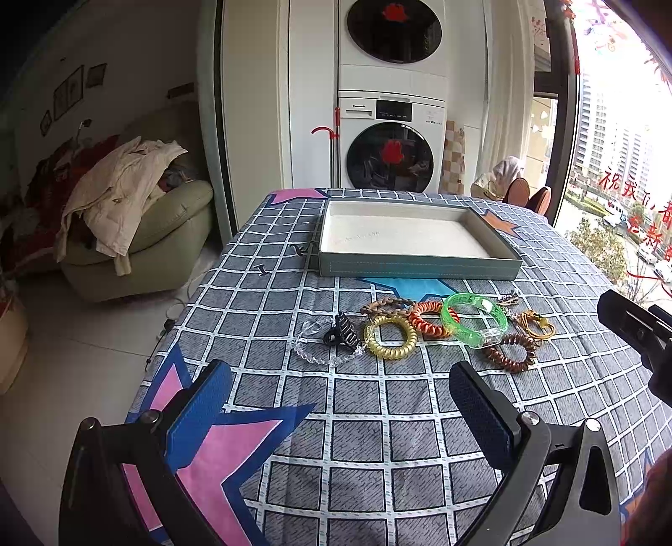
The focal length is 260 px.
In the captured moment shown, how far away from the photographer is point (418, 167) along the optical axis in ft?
4.293

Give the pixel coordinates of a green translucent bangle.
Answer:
[474,318]

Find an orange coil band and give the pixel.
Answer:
[428, 318]

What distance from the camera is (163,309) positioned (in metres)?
1.048

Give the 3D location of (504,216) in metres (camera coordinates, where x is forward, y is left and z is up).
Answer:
(0.542, -0.418, 0.178)

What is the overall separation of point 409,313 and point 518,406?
142mm

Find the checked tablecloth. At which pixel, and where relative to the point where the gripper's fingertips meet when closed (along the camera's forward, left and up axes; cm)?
[378,420], offset (4.8, -3.0, -6.7)

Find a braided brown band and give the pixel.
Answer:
(387, 304)

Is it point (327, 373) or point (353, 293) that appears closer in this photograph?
point (327, 373)

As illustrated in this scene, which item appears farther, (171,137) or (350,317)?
(171,137)

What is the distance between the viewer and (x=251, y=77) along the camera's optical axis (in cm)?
78.5

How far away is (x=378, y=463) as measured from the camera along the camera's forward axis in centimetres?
15.2

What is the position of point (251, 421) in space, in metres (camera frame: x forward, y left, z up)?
(0.177, 0.069, -0.106)

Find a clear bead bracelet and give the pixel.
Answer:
(313, 350)

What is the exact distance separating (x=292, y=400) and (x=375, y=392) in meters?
0.068

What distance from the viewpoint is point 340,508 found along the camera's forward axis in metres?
0.124

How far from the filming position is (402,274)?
32.2 cm

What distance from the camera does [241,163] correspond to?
1.033 m

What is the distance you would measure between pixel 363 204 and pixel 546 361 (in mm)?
401

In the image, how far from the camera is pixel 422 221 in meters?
0.472

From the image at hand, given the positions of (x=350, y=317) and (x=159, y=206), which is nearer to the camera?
(x=350, y=317)

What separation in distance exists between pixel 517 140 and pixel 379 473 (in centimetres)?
147.3

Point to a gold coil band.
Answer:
(390, 342)
